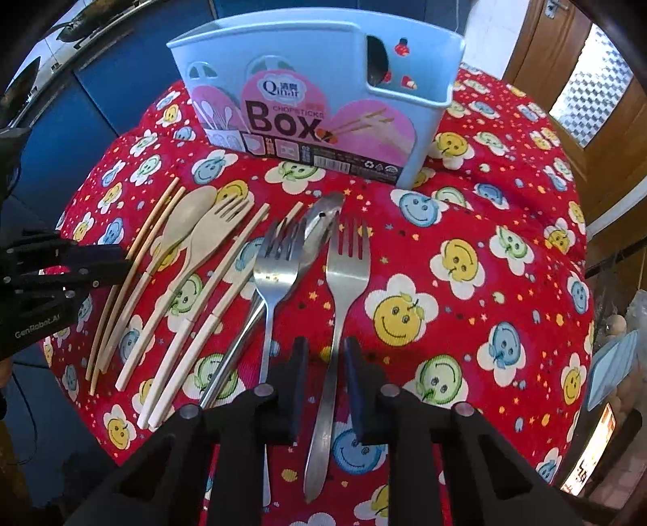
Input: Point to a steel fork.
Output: (345, 267)
